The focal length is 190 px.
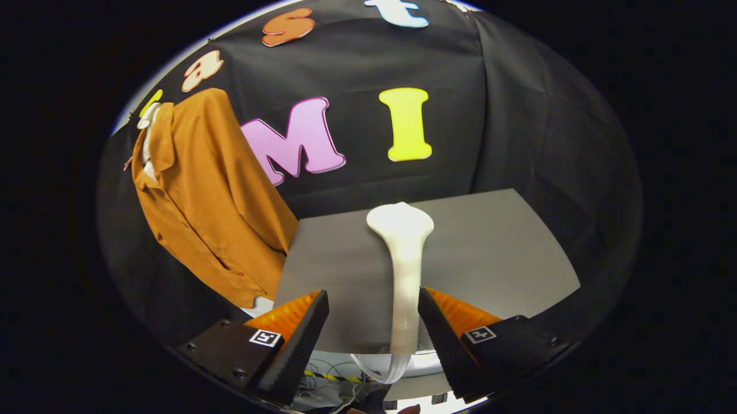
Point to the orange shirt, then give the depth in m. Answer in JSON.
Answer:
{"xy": [213, 195], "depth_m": 0.209}

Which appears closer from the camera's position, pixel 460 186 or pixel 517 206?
pixel 517 206

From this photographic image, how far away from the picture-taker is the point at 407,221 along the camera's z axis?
0.314 metres

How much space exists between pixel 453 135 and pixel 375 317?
0.727m

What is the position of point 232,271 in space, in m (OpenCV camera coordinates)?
(-0.321, 0.147, 0.322)

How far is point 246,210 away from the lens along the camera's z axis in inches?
9.68

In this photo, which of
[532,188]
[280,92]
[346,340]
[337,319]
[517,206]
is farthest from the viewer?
[532,188]

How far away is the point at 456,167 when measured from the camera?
0.741 m

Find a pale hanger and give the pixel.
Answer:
(147,121)

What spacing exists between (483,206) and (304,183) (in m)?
0.645

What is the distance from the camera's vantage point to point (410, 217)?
0.320m

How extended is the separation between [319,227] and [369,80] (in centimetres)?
54.2

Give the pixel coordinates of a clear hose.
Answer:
[398, 365]

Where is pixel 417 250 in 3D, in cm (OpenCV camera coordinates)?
(6.4, 5.9, 26.3)

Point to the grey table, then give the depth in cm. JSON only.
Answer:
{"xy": [495, 253], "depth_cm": 25.5}

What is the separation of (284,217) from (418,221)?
254 mm

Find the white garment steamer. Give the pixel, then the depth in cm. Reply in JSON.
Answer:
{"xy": [404, 253], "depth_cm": 25.8}

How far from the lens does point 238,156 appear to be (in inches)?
8.32

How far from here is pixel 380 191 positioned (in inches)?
31.19

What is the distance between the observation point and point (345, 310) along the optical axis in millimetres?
234

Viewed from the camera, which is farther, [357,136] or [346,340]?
[357,136]

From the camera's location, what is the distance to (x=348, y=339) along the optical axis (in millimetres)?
196
